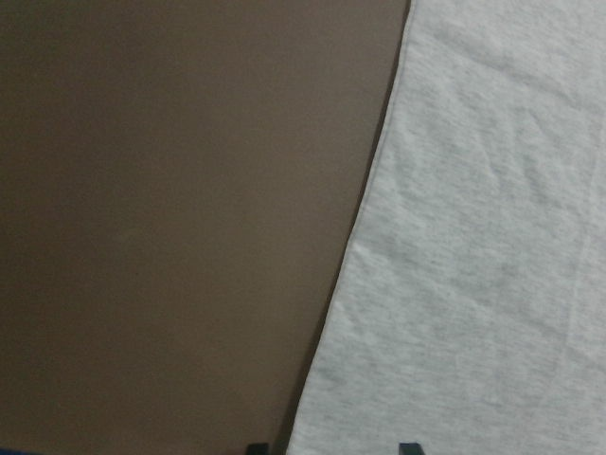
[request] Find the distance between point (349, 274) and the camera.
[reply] 6.7 inches
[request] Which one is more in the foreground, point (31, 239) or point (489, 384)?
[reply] Point (31, 239)
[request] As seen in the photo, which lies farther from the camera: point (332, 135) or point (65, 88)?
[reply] Point (332, 135)
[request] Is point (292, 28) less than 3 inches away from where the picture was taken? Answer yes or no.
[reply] No
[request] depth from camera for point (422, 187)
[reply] 7.3 inches
